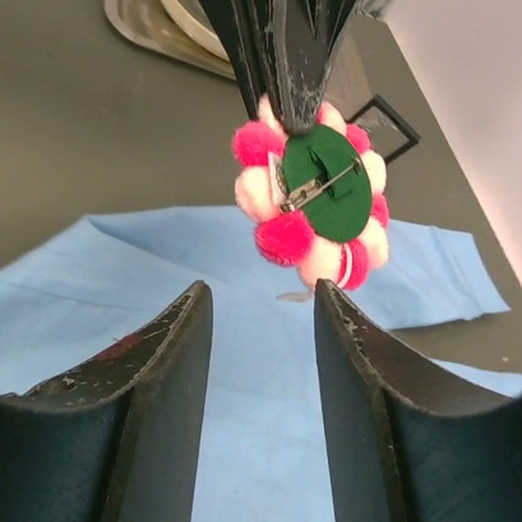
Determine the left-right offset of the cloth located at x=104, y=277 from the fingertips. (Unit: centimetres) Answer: 10.3 left
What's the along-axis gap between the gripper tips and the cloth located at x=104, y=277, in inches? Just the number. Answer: 3.7
